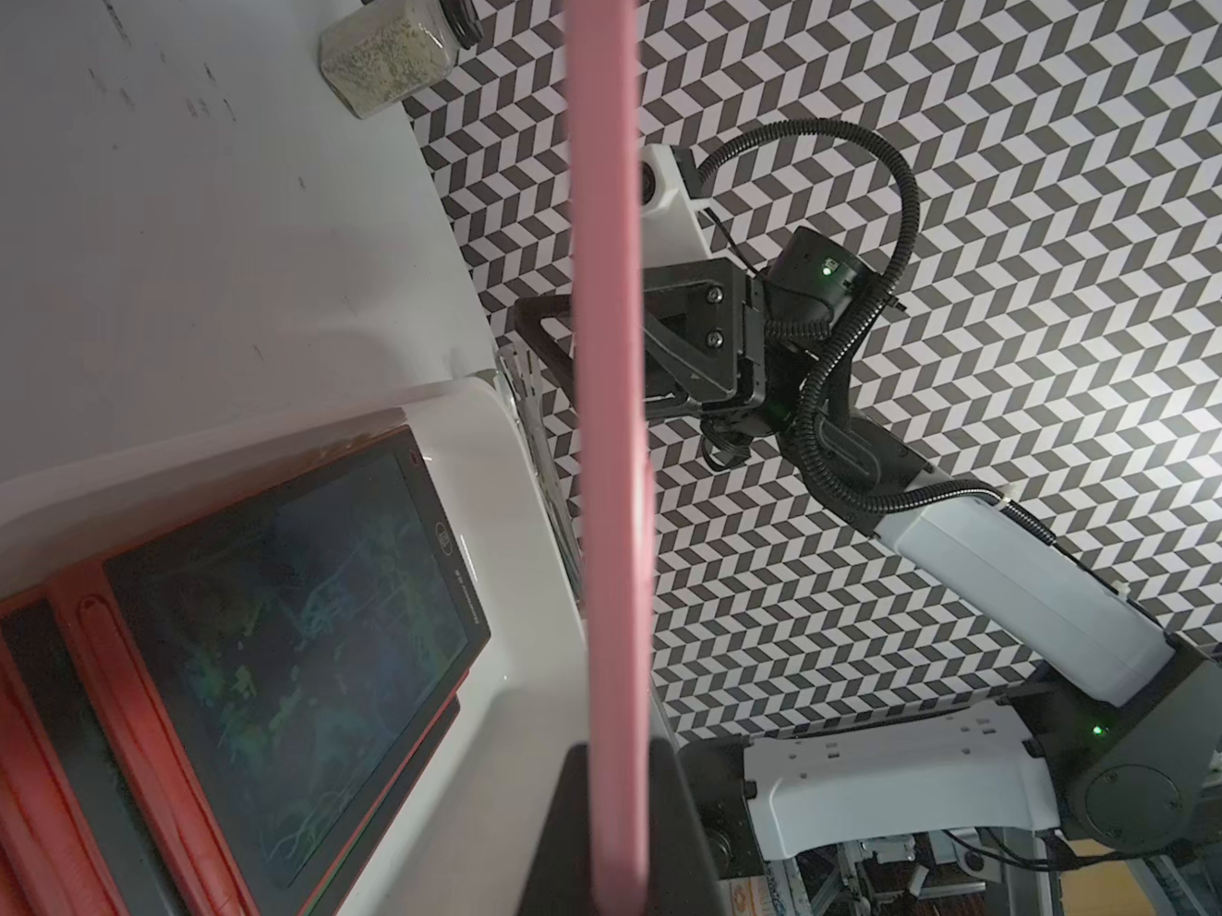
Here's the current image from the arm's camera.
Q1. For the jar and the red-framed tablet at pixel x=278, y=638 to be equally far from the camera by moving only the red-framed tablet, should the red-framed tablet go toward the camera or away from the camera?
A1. away from the camera

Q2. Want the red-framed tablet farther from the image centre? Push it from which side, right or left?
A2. right

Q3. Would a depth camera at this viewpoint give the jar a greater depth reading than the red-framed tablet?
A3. yes

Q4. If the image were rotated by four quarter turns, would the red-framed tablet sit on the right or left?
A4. left

